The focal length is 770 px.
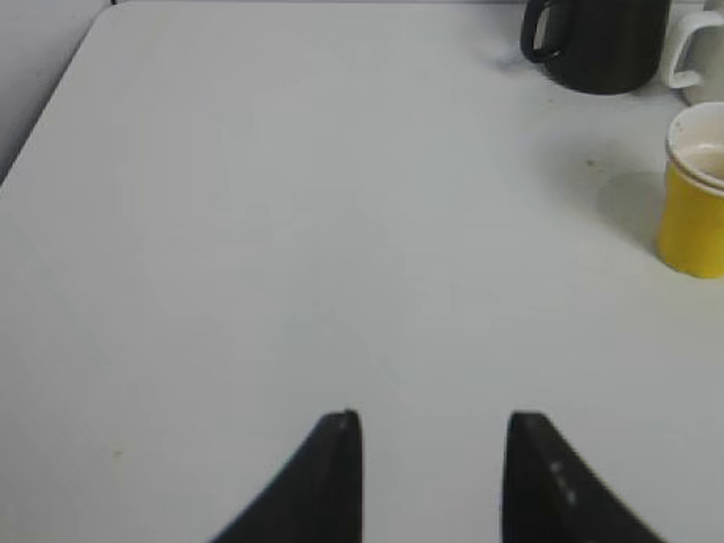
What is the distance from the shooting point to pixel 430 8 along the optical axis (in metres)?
0.666

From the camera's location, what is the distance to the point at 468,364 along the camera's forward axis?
0.410 meters

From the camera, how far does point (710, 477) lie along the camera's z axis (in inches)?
14.09

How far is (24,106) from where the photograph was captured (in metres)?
0.626

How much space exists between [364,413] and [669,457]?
150 millimetres

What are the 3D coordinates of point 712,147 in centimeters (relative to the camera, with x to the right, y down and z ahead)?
(20.4, -7.2, 44.0)

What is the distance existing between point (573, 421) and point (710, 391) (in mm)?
75

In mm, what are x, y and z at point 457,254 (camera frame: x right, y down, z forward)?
(58, -11, 466)

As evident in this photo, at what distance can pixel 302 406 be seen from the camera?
1.307 ft

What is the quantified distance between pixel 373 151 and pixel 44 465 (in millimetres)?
281

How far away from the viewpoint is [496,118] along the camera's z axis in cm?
55.9

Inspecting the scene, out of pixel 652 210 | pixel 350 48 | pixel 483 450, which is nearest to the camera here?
pixel 483 450

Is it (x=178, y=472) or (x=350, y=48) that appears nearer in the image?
(x=178, y=472)

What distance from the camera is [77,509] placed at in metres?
0.370

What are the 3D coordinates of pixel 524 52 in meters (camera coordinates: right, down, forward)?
(0.120, -0.161, 0.561)

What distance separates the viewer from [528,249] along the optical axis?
46.6 cm

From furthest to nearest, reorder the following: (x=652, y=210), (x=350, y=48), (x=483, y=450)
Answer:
1. (x=350, y=48)
2. (x=652, y=210)
3. (x=483, y=450)

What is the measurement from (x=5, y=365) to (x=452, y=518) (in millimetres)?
249

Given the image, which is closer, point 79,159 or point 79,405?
point 79,405

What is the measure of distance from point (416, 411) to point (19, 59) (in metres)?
0.430

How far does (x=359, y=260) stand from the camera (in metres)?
0.466

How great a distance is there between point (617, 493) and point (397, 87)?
1.153 ft
